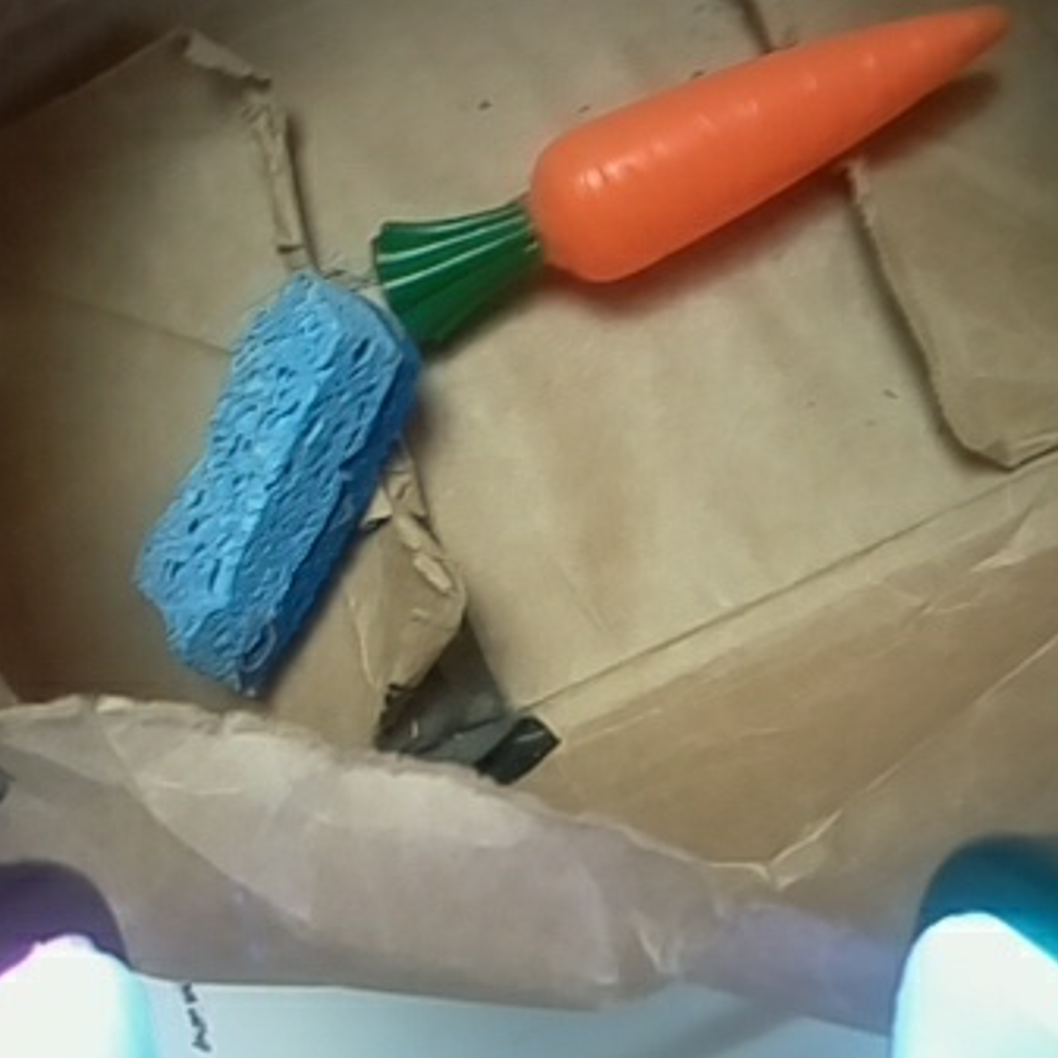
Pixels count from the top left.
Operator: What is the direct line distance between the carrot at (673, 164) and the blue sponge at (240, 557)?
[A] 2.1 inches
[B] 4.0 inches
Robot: [B]
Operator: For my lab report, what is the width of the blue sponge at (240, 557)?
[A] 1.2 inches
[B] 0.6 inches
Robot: [A]
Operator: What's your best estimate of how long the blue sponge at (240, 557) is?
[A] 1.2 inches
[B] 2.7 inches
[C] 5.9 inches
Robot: [B]
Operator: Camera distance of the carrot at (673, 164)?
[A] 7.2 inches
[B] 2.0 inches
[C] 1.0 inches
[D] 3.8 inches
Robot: [A]
